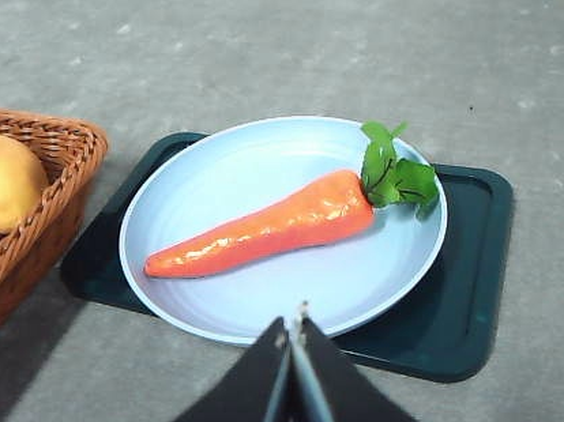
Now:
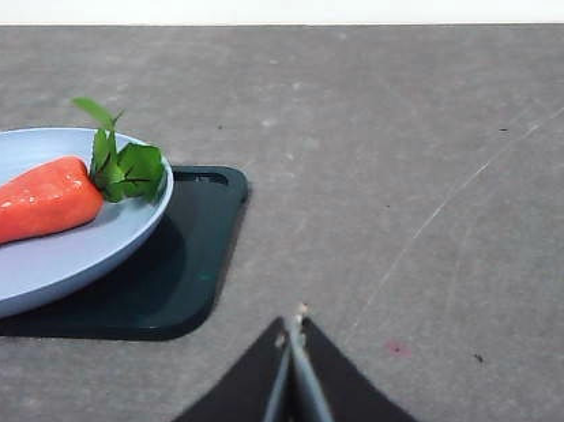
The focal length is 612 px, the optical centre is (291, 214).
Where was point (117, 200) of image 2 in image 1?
[382, 206]
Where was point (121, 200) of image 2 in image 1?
[385, 206]
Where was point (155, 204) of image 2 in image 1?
[423, 223]
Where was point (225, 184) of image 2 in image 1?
[489, 194]
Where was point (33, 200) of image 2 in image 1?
[316, 218]
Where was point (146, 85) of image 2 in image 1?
[386, 42]
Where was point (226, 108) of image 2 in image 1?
[476, 80]
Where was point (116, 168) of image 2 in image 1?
[390, 186]
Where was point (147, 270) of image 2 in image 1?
[421, 297]
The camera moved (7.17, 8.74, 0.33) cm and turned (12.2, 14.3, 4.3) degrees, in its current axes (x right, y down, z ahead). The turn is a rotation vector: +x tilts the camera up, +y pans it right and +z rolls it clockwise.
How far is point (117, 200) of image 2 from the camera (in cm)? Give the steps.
Same point in image 1: (382, 206)
Lens distortion: small
Without the rotation = (382, 206) rotated by (-12.2, -14.3, -4.3) degrees = (232, 337)
Shift in y = 337 - 200 = 137 px
Pixels from centre = 337 - 214 = 123 px
Depth = (focal length * move down - pixels from centre * move ahead) / shift = (612 * 8.74 - 123 * 0.33) / 137 = (5348.88 - 40.59) / 137 = 5308.29 / 137 = 38.7 cm
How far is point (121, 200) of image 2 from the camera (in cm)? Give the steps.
Same point in image 1: (385, 206)
Lens distortion: small
Without the rotation = (385, 206) rotated by (-12.2, -14.3, -4.3) degrees = (235, 337)
Shift in y = 337 - 200 = 137 px
Pixels from centre = 337 - 214 = 123 px
Depth = (focal length * move down - pixels from centre * move ahead) / shift = (612 * 8.74 - 123 * 0.33) / 137 = (5348.88 - 40.59) / 137 = 5308.29 / 137 = 38.7 cm
